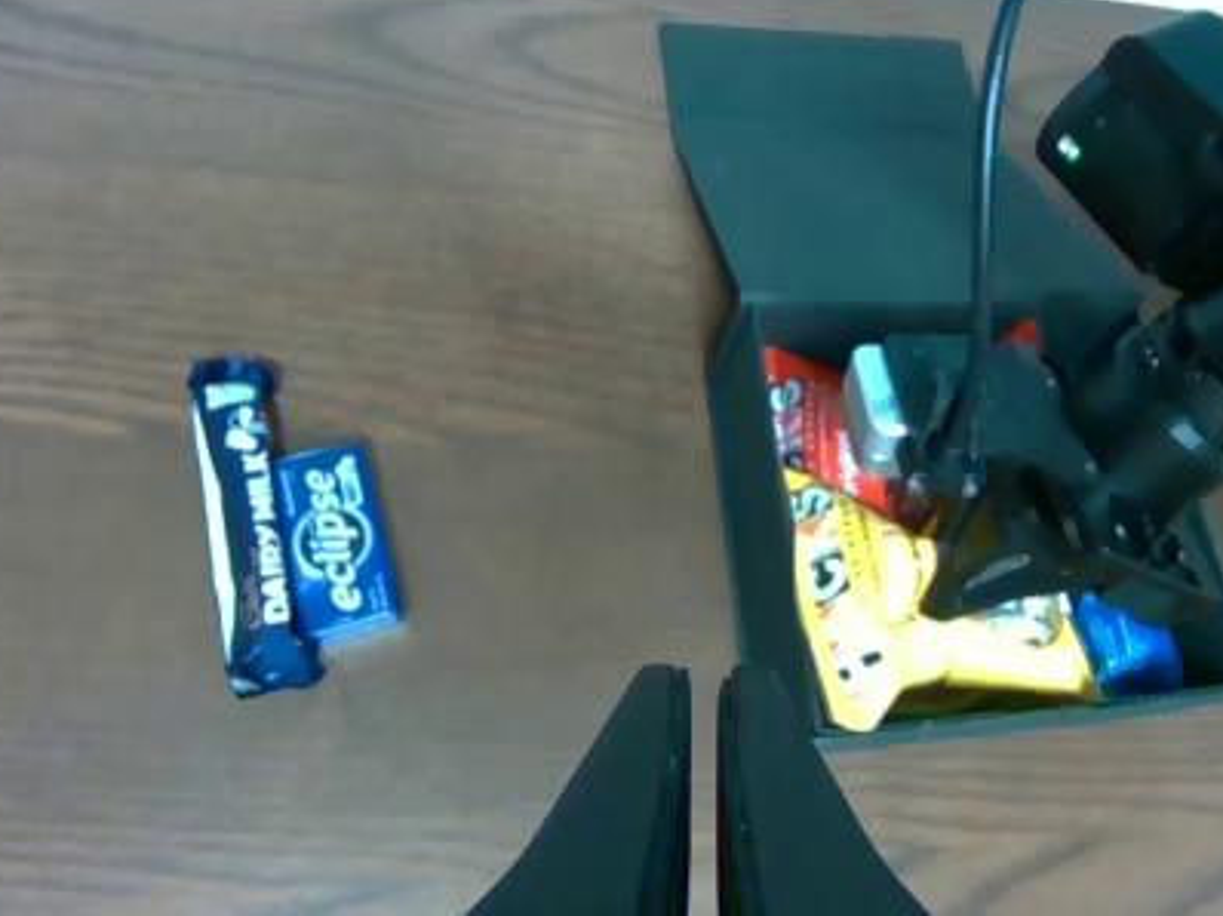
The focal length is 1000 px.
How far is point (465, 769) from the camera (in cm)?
40.3
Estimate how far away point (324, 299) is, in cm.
48.2
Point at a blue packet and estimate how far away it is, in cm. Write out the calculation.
Location: (345, 594)
Edges: (317, 449), (354, 633)
Size in the image = sqrt((354 - 317)^2 + (633 - 449)^2) = 188 px
True size: about 7.9 cm
Depth = focal length * true size / size in the image = 1000 * 7.9 / 188 = 42.0 cm
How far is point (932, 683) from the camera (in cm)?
39.4
